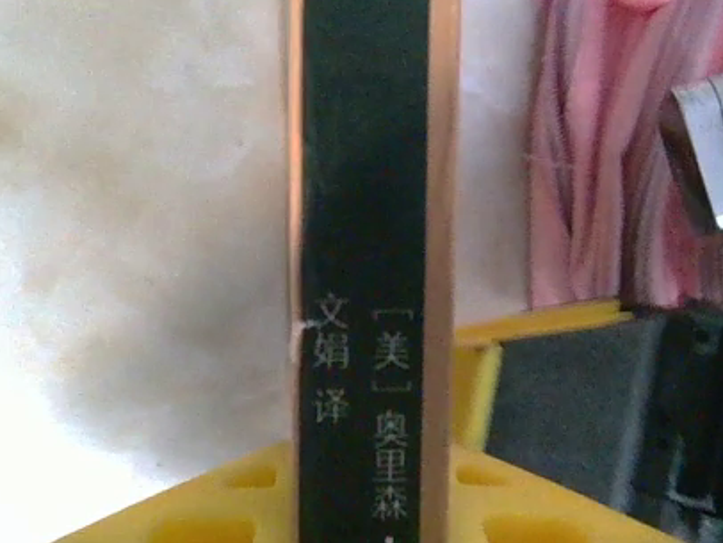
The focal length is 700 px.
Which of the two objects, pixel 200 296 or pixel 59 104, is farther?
pixel 200 296

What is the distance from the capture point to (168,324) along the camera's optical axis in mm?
191

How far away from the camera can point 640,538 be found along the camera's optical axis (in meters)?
0.069

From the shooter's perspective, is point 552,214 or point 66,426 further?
point 552,214

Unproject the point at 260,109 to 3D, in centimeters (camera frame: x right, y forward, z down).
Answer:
(-2.8, 19.5, -4.6)

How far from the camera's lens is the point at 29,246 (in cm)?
16.6

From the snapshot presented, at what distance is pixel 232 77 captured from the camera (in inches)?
7.41

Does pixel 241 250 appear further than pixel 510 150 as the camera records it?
No

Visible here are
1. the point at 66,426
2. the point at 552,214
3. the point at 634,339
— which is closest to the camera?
the point at 634,339

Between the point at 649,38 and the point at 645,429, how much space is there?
12.9 cm

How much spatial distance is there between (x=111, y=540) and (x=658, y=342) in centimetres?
12.8

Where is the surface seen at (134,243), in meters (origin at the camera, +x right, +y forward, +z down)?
(-0.059, 0.181, -0.008)

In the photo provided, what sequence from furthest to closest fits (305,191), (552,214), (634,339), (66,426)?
1. (552,214)
2. (66,426)
3. (634,339)
4. (305,191)

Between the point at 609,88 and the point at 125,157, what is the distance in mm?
157

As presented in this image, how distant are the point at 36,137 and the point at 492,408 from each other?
12.5 centimetres

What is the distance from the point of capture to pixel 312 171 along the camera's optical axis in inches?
2.19

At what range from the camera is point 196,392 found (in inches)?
7.89

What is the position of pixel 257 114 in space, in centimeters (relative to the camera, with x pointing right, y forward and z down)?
(-2.9, 19.5, -4.4)

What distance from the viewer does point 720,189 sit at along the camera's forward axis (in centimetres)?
16.8

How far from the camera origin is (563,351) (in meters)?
0.161

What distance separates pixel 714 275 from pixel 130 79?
0.194 m

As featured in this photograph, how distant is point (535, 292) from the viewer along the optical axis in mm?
264

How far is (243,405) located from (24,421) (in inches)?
2.37
